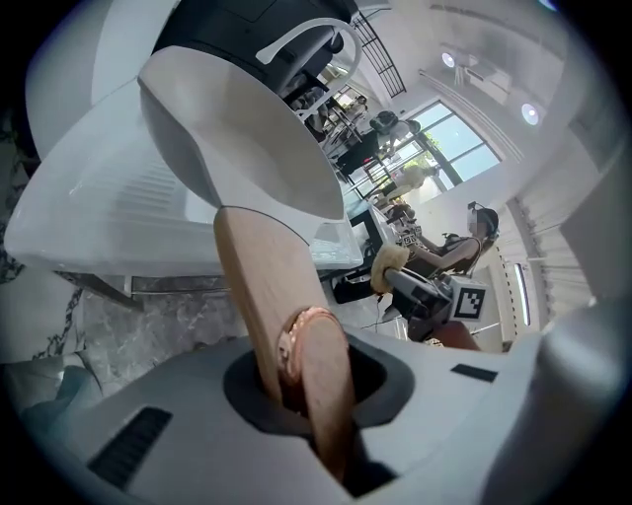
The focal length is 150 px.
Which is the more distant of point x=446, y=283 and point x=401, y=309?
Point x=401, y=309.

Which is the far one, point x=187, y=294 or point x=426, y=293?
Point x=187, y=294.

What distance is there between point x=401, y=309 and point x=187, y=294? Use cm. A rough figure will do.
Roughly 100 centimetres.

depth of point x=414, y=337
Use cm. A rough figure will do.
Roughly 23 centimetres.

Can you estimate how far point x=414, y=337 is from point x=379, y=231? Use cm. A rough figure will do.
Roughly 92 centimetres.

When you look at this photo, can you tell me which of the two, point x=379, y=231 or point x=386, y=257, is positioned farther away from the camera that took it?
Point x=379, y=231.

